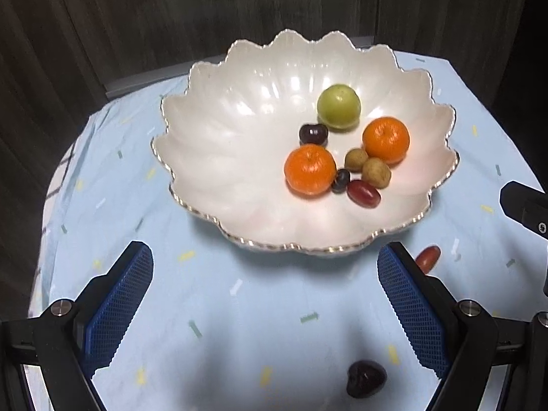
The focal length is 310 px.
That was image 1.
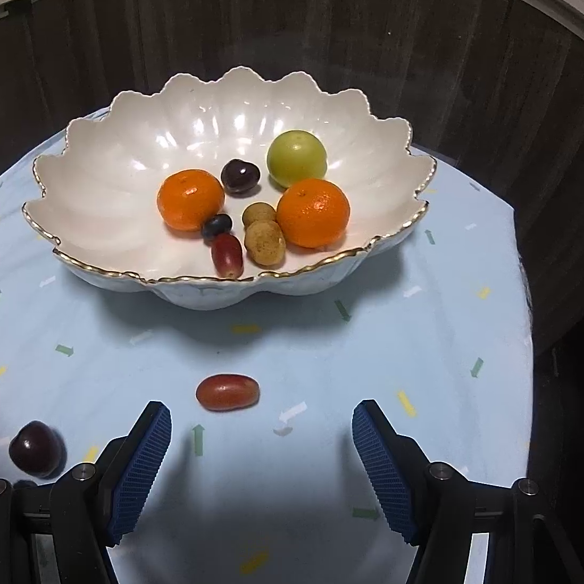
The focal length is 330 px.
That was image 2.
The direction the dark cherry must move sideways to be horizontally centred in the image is right.
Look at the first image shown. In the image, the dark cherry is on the right.
